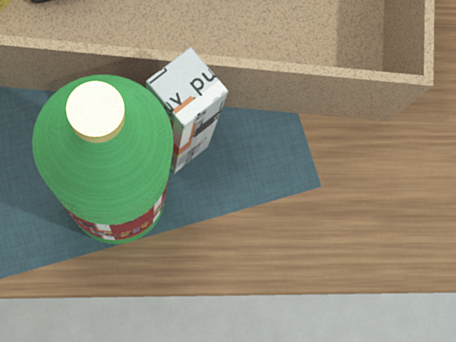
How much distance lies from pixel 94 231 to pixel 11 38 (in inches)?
6.55

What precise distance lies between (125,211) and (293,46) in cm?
32.3

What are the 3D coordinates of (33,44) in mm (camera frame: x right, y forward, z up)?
(-155, 602, 100)

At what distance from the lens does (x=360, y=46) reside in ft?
2.483

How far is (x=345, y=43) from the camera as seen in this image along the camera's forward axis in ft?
2.480

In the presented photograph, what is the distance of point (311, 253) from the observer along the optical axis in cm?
71.6

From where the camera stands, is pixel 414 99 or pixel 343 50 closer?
pixel 414 99

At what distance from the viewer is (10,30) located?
2.369 feet

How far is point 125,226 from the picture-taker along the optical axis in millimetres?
575

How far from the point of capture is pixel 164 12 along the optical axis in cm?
74.2

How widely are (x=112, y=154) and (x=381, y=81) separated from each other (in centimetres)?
28.3

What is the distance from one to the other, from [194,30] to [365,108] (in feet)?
0.601

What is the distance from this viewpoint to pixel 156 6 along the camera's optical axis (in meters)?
0.742

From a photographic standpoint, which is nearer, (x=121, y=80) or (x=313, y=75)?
(x=121, y=80)

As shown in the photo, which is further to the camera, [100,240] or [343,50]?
[343,50]

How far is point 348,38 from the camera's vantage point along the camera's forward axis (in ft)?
2.484

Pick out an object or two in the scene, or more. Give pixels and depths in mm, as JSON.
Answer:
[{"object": "bottle", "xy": [105, 155], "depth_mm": 430}]

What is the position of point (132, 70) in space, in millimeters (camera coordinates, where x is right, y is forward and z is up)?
(-81, 641, 85)
